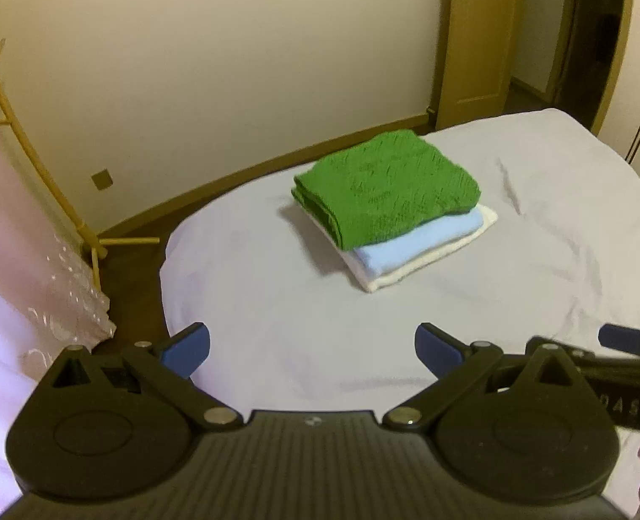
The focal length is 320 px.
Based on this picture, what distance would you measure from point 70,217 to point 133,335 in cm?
60.4

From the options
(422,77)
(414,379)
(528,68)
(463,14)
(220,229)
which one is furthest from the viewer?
(528,68)

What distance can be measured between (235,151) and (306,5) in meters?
0.846

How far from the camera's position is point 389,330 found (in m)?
0.517

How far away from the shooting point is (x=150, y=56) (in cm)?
97.9

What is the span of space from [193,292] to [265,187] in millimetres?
257

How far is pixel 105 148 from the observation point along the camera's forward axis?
46.71 inches

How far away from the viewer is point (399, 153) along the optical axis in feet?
1.769

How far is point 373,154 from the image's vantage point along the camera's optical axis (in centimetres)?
53.4

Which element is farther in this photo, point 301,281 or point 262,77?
point 262,77

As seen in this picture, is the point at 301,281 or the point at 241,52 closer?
the point at 301,281

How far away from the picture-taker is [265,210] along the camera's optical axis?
608 mm

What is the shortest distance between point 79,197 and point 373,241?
5.301ft

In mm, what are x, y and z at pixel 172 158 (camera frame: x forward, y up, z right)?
(1424, 515, -750)

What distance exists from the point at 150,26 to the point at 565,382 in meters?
1.476

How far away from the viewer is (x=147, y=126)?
1223 mm

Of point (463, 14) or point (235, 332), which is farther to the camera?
point (463, 14)

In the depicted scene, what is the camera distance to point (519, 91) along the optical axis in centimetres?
233.2

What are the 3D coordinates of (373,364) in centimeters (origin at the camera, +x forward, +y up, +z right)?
(48.4, -16.8, 8.6)

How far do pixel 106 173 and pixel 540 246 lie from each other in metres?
1.779

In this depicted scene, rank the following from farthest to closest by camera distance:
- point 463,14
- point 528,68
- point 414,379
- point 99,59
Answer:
point 528,68, point 463,14, point 99,59, point 414,379

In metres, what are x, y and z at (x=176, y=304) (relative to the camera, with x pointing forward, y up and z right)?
(0.570, -0.089, -0.279)

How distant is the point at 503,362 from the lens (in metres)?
0.081
